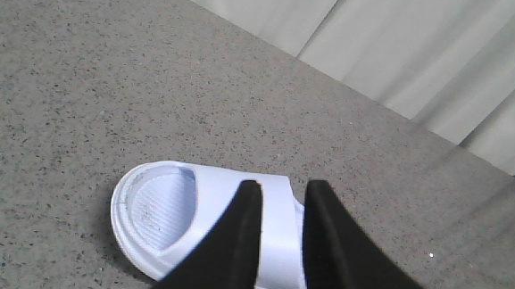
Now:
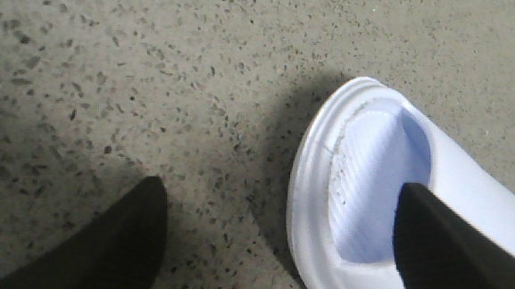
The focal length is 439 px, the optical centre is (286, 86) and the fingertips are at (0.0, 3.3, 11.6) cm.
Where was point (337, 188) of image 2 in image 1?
[149, 222]
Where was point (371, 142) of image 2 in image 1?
[167, 192]
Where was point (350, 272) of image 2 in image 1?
[166, 253]
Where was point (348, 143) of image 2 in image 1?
[146, 199]
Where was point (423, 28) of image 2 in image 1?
[193, 122]
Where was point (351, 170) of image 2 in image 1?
[157, 211]
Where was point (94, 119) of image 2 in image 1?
out of view
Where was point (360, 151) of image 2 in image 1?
[159, 199]
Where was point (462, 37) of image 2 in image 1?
[229, 112]
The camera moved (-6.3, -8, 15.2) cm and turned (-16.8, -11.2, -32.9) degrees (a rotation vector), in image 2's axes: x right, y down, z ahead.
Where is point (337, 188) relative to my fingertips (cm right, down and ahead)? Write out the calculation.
Match in image 1: (149, 222)
Lens distortion: small
Corrected for the turn = (149, 222) rotated by (16.8, 11.2, 32.9) degrees = (224, 27)
Parallax in y = 27 - 188 = -161 px
Pixels from centre = 27 - 86 = -59 px
Depth = (focal length * move down - pixels from centre * move ahead) / parallax = (439 * (-8) - (-59) * 15.2) / (-161) = (-3512 - (-896.8)) / (-161) = -2615.2 / (-161) = 16.2 cm
Right of the camera = (x - centre x) * depth / focal length = (337 - 286) * 16.2 / 439 = 1.9 cm
Down from the camera = (y - centre y) * depth / focal length = (188 - 86) * 16.2 / 439 = 3.8 cm
From the fingertips = (right, down, depth) - fingertips = (1.9, 3.8, 16.2) - (0.0, 3.3, 11.6) = (1.9, 0.5, 4.6) cm
Between the fingers? no
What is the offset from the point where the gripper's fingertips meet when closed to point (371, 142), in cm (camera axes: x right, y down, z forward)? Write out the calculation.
Match in image 1: (167, 192)
Lens distortion: small
Corrected for the turn = (167, 192) rotated by (16.8, 11.2, 32.9) degrees = (251, 12)
Parallax in y = 12 - 142 = -130 px
Pixels from centre = 12 - 86 = -74 px
Depth = (focal length * move down - pixels from centre * move ahead) / parallax = (439 * (-8) - (-74) * 15.2) / (-130) = (-3512 - (-1124.8)) / (-130) = -2387.2 / (-130) = 18.4 cm
Right of the camera = (x - centre x) * depth / focal length = (371 - 286) * 18.4 / 439 = 3.6 cm
Down from the camera = (y - centre y) * depth / focal length = (142 - 86) * 18.4 / 439 = 2.3 cm
From the fingertips = (right, down, depth) - fingertips = (3.6, 2.3, 18.4) - (0.0, 3.3, 11.6) = (3.6, -1.0, 6.8) cm
Between the fingers? no
